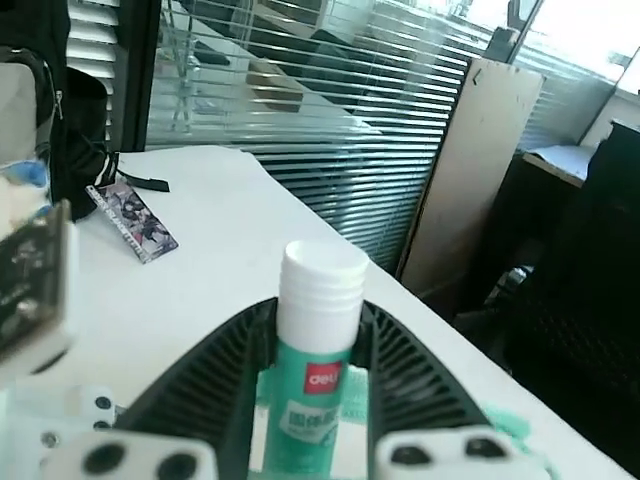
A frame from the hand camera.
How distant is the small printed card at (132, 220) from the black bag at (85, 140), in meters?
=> distance from the black bag at (85, 140) to the small printed card at (132, 220) is roughly 0.090 meters
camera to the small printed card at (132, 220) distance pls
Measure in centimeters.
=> The small printed card at (132, 220) has a depth from the camera of 47.8 centimeters.
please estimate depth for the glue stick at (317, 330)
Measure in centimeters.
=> The camera is separated from the glue stick at (317, 330) by 12.1 centimeters.
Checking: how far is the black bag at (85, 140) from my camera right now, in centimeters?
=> The distance from the camera to the black bag at (85, 140) is 43.4 centimeters.
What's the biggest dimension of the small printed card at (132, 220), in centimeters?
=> Tip to tip, the small printed card at (132, 220) measures about 9.2 centimeters.
